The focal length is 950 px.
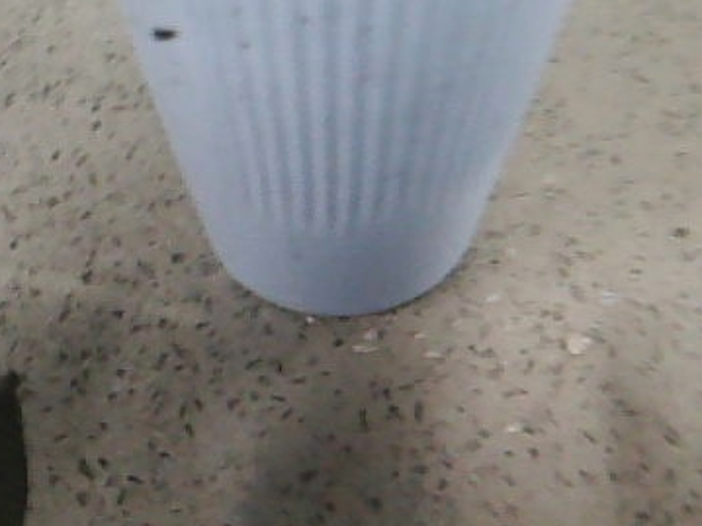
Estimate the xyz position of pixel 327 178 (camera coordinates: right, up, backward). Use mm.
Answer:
(-3, 12, -138)

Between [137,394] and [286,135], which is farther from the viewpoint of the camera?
[137,394]

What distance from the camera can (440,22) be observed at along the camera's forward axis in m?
0.111

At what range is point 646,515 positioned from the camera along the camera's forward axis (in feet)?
0.527

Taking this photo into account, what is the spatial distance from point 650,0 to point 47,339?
0.167 meters

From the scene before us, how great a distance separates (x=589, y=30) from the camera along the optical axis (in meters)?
0.234

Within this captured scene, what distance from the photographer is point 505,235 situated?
0.195 metres

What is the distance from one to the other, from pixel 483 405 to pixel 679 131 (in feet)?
0.279

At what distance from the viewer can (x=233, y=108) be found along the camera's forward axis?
130mm

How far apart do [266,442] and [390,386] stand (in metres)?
0.024

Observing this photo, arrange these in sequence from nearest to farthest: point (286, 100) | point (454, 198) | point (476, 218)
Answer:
point (286, 100), point (454, 198), point (476, 218)

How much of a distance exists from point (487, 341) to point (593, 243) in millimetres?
33

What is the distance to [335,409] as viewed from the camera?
0.563 feet

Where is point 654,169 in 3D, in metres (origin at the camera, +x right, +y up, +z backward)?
(0.066, 0.020, -0.206)

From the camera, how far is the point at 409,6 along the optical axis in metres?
0.108

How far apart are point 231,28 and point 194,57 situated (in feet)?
0.036

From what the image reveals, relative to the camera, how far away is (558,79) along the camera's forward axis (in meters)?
0.223

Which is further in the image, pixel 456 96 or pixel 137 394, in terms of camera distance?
pixel 137 394

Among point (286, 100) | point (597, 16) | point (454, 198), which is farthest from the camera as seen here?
point (597, 16)

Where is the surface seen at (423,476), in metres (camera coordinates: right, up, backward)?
(0.012, -0.036, -0.165)

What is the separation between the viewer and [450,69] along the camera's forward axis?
11.9 cm

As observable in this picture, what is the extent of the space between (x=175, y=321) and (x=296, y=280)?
0.028 meters

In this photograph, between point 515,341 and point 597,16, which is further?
point 597,16
